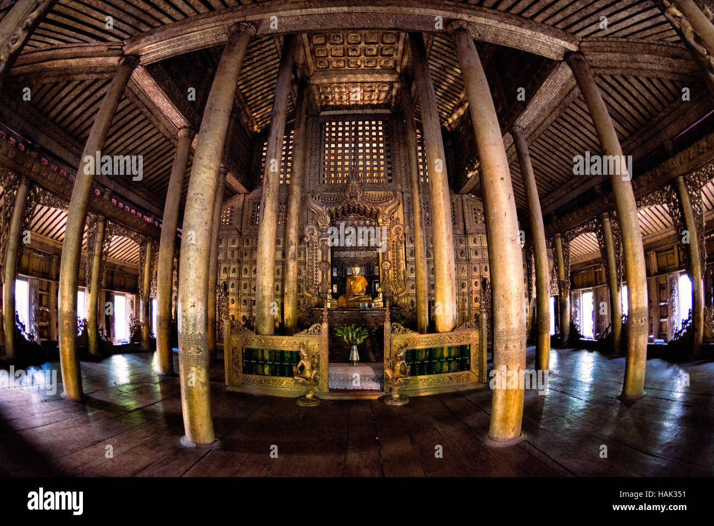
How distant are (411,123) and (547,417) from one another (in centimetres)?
1071

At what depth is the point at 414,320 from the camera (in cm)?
1348

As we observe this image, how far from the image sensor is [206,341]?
13.4 feet

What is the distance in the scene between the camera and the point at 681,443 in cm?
360

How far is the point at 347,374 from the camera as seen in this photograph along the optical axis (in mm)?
6770

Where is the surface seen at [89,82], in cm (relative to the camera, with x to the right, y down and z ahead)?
(-757, -510, 855)

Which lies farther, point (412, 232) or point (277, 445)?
point (412, 232)

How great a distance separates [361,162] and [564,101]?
872 centimetres

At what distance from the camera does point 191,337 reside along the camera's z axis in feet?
12.8

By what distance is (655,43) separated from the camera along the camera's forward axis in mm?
5953

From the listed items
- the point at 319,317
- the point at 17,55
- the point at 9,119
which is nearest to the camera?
the point at 17,55

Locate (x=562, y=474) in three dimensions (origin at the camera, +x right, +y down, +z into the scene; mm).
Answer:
(2049, 2107, 3008)

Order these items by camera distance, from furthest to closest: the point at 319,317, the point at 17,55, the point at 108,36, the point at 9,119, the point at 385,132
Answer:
1. the point at 385,132
2. the point at 319,317
3. the point at 9,119
4. the point at 108,36
5. the point at 17,55

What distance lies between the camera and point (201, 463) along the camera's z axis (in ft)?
11.0

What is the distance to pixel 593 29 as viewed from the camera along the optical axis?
5.92 metres

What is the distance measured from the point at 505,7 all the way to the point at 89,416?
1013 centimetres

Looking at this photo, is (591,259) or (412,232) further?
(591,259)

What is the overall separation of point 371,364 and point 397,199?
29.6ft

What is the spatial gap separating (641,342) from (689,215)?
6384 millimetres

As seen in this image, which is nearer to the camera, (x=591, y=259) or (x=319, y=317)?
(x=319, y=317)

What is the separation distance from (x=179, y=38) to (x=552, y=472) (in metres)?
8.96

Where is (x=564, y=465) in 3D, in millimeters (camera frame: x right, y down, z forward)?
(2181, 2126, 3176)

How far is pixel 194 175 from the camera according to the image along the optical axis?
4336 millimetres
